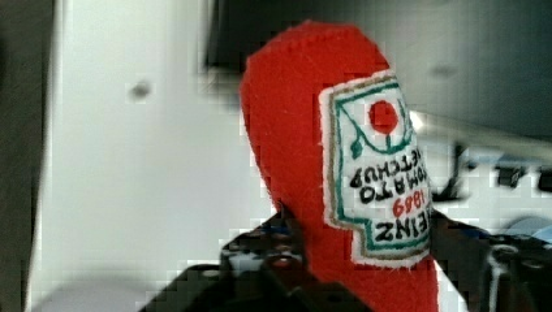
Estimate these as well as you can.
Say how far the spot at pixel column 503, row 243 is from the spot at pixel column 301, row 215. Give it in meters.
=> Approximately 0.064 meters.
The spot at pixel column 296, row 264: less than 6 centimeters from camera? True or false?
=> false
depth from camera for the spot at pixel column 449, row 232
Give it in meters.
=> Approximately 0.144 meters.
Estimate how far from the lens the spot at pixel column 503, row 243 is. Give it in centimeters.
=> It's 12.4 centimeters away.
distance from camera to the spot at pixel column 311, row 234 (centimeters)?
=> I'd say 14.1 centimeters.
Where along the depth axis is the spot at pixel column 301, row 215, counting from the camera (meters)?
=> Its depth is about 0.141 meters.
